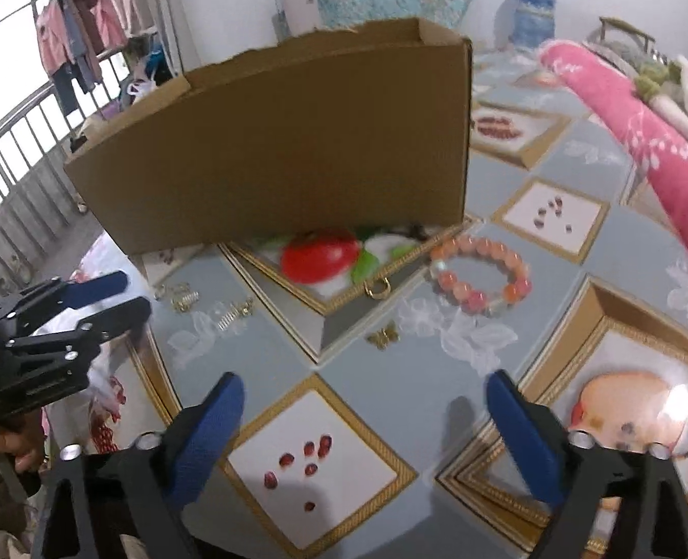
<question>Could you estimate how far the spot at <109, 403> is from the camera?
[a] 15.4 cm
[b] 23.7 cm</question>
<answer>[a]</answer>
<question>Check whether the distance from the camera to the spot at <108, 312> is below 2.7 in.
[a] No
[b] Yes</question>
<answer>[a]</answer>
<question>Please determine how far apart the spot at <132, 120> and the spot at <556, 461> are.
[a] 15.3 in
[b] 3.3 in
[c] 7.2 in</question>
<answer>[a]</answer>
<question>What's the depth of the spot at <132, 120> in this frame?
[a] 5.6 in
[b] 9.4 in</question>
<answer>[b]</answer>
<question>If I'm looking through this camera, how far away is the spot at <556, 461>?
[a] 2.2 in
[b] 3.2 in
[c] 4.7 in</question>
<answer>[a]</answer>
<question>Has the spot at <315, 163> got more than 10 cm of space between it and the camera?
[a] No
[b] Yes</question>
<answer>[b]</answer>
